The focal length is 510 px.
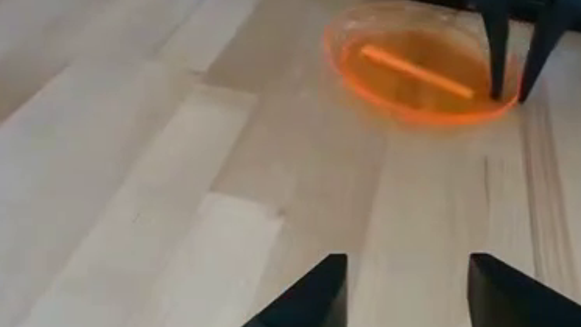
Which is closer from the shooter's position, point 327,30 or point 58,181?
point 58,181

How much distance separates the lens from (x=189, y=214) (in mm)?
286

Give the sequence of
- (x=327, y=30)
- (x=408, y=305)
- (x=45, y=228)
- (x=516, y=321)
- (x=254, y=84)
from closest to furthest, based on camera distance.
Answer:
(x=516, y=321)
(x=408, y=305)
(x=45, y=228)
(x=254, y=84)
(x=327, y=30)

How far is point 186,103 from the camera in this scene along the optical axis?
359 millimetres

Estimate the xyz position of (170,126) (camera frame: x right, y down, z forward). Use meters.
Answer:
(-0.076, -0.023, 0.340)

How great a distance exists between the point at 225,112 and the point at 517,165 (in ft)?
0.66

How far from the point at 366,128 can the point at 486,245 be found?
11.7 centimetres

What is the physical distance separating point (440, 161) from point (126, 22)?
0.915ft

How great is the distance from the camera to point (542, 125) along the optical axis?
35.6 cm

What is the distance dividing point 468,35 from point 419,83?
10.1 cm

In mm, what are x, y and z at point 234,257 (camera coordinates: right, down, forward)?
(-28, 49, 264)

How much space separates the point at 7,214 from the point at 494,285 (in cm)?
27.2

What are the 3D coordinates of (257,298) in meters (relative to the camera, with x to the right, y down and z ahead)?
(-0.015, 0.065, 0.246)

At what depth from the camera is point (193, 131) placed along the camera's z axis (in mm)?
337

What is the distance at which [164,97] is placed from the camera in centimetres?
36.2

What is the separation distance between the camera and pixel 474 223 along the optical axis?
28.4 cm

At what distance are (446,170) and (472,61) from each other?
0.470ft

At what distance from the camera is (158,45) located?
1.350 ft

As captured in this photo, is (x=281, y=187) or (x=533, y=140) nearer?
(x=281, y=187)

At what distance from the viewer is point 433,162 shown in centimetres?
32.1

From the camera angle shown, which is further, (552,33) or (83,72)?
(83,72)

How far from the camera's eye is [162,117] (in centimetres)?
34.6

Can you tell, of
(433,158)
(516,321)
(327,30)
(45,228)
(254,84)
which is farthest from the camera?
(327,30)
